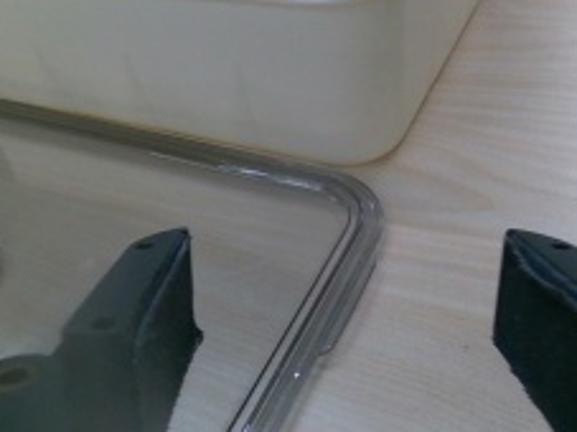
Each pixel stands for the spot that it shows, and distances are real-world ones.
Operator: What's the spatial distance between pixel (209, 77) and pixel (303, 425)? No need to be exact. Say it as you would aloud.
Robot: fourteen centimetres
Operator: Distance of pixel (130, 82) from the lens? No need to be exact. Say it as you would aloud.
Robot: twenty-five centimetres
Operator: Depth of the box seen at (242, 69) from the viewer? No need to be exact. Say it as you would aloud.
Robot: twenty-one centimetres
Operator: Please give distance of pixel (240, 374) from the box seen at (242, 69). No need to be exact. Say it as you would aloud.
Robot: eleven centimetres
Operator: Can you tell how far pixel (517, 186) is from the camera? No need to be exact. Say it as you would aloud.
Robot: twenty-one centimetres
